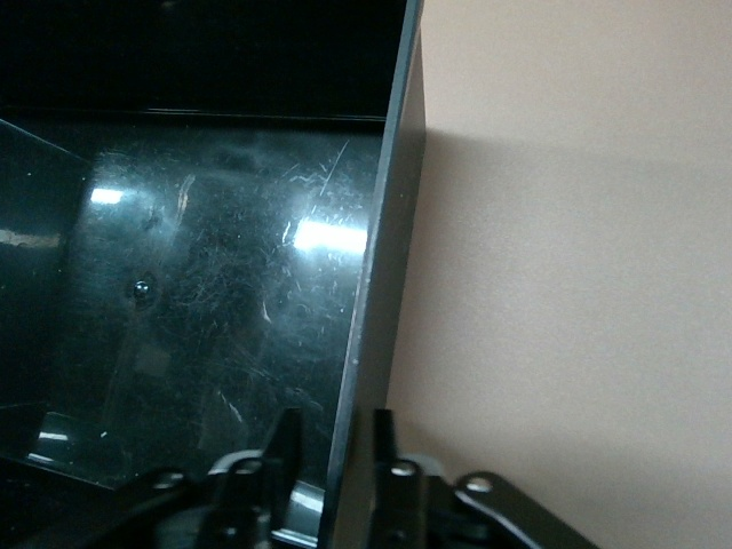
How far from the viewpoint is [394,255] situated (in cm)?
16.6

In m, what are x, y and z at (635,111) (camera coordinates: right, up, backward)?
(0.135, 0.084, -0.223)

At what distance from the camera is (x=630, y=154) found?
0.219 m

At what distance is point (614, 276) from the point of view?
211mm

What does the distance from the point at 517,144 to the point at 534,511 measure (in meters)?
0.186

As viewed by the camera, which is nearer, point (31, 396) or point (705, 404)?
point (705, 404)

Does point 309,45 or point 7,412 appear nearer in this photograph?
point 309,45

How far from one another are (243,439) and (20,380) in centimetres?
15.7

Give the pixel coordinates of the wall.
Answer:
[383, 263]

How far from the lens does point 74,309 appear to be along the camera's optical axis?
0.276m

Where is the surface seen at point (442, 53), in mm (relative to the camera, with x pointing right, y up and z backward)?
(42, 129, -254)

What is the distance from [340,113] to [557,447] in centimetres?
20.5

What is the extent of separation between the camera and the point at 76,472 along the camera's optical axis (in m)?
0.255

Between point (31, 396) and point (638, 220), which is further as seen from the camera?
point (31, 396)

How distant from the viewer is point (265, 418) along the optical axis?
0.769 feet

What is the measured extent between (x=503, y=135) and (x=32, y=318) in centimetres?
30.8

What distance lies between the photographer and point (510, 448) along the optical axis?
0.683ft

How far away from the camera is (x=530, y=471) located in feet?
0.670
